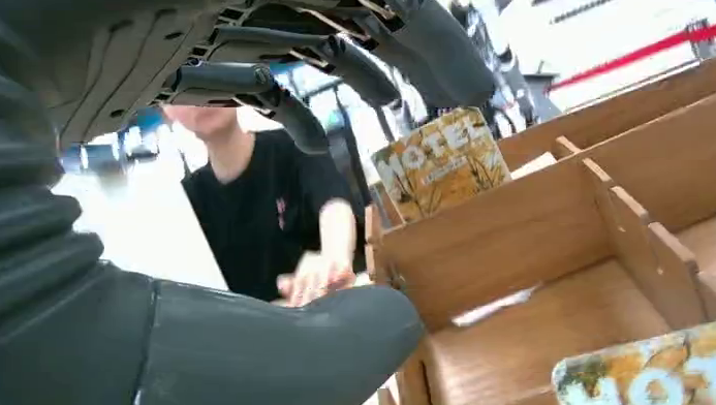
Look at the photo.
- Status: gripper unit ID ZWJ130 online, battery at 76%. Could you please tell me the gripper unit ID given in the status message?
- The gripper unit ID is ZWJ130.
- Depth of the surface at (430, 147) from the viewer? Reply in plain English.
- The estimated depth of the surface at (430, 147) from the camera is 8.0 in.
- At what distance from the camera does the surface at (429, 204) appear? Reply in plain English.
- In this image, the depth of the surface at (429, 204) is roughly 8.2 in.
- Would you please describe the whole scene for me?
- A dark robotic hand reaches in from the left and top of the view, near a brown wooden box divided into compartments. Two yellowish cards or signs with pale lettering are visible, one by the box's edge and one at the lower right. A person in a black shirt is in the bright, blurry background.
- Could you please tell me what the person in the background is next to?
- The person is next to a wooden box with compartments.
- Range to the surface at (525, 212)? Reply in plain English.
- The surface at (525, 212) has a depth from the camera of 7.9 in.
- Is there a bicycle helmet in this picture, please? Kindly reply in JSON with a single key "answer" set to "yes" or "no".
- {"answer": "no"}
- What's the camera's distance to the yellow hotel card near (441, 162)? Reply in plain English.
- The camera is separated from the yellow hotel card near (441, 162) by 8.0 in.
